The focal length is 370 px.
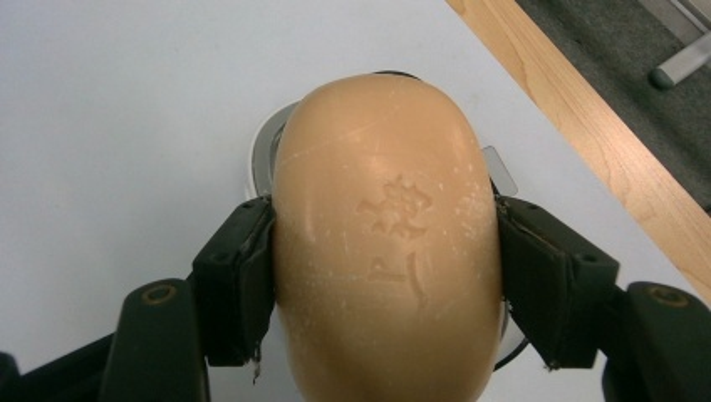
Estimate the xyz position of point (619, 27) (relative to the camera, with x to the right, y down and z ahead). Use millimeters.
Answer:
(793, -519, 1083)

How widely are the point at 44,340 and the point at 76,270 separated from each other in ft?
0.104

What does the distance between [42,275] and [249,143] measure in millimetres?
113

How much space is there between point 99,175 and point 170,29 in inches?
3.59

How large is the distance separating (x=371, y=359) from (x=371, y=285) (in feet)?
0.049

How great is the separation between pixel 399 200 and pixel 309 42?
0.549 ft

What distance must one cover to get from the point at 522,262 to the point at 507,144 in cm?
14.4

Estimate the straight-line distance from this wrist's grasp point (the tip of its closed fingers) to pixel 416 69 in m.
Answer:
0.137

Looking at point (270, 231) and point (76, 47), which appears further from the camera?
point (76, 47)

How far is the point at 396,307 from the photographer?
7.4cm

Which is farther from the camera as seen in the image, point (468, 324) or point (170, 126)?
point (170, 126)

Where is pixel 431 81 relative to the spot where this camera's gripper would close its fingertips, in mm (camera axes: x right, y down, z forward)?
(37, -77, 102)

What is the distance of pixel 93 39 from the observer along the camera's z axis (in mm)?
200

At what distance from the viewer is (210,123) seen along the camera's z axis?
0.637 feet

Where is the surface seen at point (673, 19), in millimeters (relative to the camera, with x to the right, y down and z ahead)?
(974, -556, 1111)

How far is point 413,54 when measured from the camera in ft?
0.717

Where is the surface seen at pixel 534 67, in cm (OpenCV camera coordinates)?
(12.2, -9.1, 24.8)

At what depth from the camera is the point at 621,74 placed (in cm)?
103.9

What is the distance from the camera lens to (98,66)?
19.6 centimetres

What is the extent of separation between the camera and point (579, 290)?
0.068 metres

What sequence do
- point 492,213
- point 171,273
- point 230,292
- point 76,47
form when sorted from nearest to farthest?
1. point 230,292
2. point 492,213
3. point 171,273
4. point 76,47

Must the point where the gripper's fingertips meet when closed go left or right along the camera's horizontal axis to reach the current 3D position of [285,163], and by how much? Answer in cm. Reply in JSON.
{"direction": "left", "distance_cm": 2.6}

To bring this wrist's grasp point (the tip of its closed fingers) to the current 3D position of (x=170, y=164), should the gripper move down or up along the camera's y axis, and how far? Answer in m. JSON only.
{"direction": "up", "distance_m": 0.025}

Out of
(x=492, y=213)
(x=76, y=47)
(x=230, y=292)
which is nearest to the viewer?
(x=230, y=292)

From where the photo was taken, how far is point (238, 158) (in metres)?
0.191

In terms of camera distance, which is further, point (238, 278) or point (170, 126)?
point (170, 126)

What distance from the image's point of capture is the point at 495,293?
85mm
